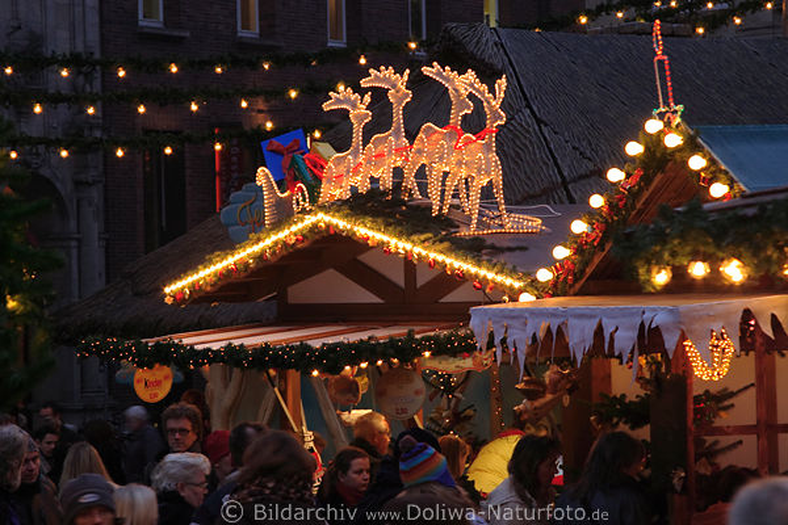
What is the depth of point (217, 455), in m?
15.70
